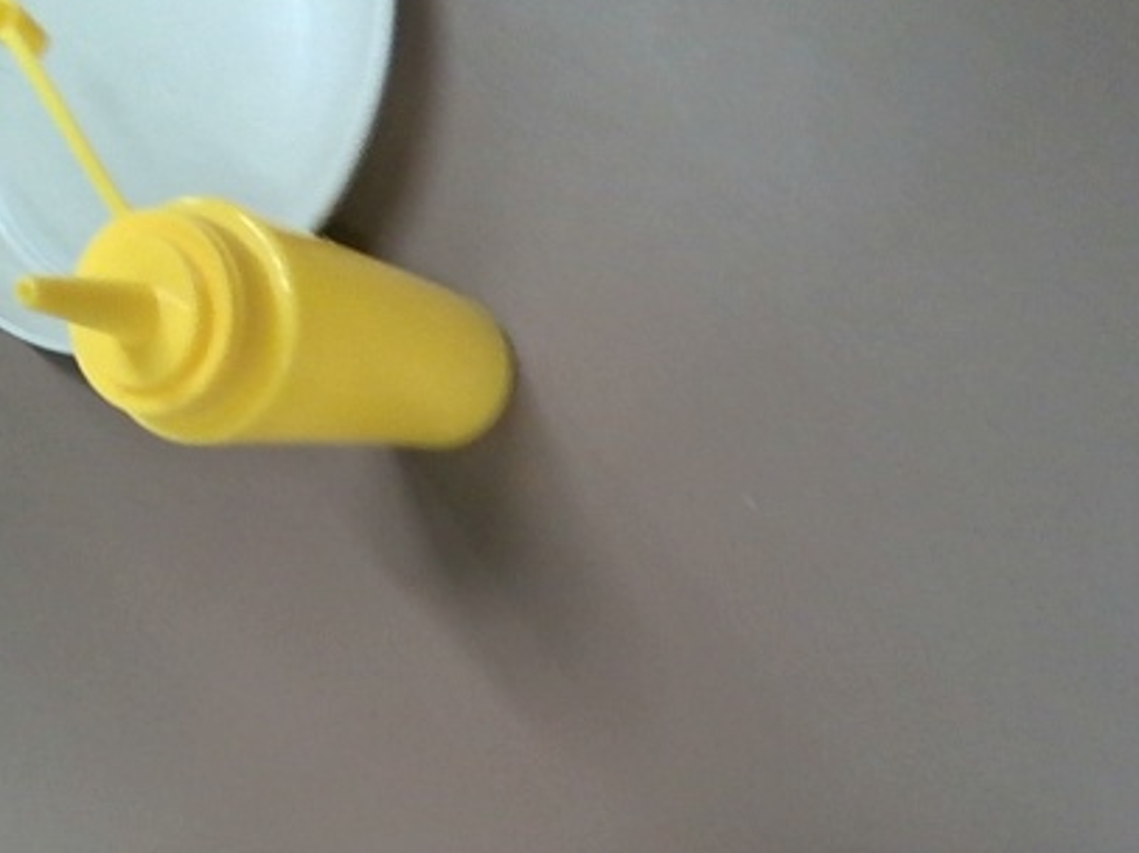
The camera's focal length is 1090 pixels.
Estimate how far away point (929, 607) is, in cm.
29.4
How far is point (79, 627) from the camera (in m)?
0.400
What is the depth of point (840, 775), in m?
0.307
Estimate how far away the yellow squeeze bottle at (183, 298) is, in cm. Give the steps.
Actual span ~ 4.4 cm
Edge pixels: (115, 403), (243, 208)
Apparent span = sqrt((243 - 115)**2 + (403 - 208)**2) = 233 px
Distance from the camera = focal length * actual span / apparent span = 1090 * 4.4 / 233 = 20.6 cm
